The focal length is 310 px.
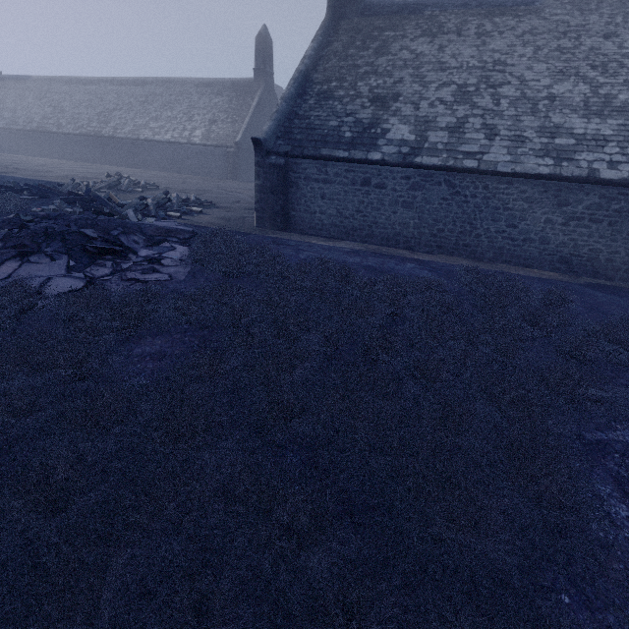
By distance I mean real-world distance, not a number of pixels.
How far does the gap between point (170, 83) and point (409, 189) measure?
122 feet

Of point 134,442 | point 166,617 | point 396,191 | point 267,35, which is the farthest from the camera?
point 267,35

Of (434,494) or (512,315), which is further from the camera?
(512,315)

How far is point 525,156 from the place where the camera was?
31.7 feet

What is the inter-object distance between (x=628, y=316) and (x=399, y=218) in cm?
692

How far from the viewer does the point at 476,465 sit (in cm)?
294

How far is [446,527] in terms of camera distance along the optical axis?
244cm

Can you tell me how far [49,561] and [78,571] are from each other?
20 centimetres

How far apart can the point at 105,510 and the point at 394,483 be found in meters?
2.44

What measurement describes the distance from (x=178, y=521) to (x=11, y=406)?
259 centimetres

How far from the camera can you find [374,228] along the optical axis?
1181cm

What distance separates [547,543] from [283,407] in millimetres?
2698

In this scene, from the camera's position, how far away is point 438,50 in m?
12.1

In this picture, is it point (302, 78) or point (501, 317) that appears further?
point (302, 78)

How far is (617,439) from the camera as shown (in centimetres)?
399

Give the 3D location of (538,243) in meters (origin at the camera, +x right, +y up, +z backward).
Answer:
(7.26, 2.32, -10.22)

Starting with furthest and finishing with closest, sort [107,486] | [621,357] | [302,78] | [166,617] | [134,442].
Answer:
[302,78] > [621,357] > [134,442] > [107,486] > [166,617]

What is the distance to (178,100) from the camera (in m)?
32.9

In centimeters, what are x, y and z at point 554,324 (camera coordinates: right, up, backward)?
(449, -19, -588)

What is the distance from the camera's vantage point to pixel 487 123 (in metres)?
10.4

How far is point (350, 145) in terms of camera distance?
11.2 metres

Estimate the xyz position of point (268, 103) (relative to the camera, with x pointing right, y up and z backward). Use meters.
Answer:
(-4.67, 21.53, -32.12)
